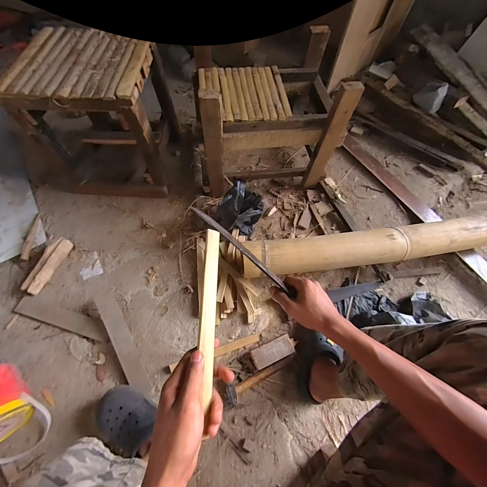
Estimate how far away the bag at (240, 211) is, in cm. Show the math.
Edge pixels: (254, 192), (227, 230)
Real size ~ 16.1 cm
Size in pixels = sqrt((254 - 227)**2 + (230 - 192)**2) = 47 px
Focal length ~ 230 px
Distance from the camera = focal length * real size / size in pixels = 230 * 16.1 / 47 = 78.8 cm
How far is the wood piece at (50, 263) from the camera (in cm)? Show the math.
Edge pixels: (66, 239), (27, 293)
Real size ~ 22.8 cm
Size in pixels = sqrt((66 - 27)**2 + (293 - 239)**2) = 67 px
Distance from the camera = focal length * real size / size in pixels = 230 * 22.8 / 67 = 78.3 cm
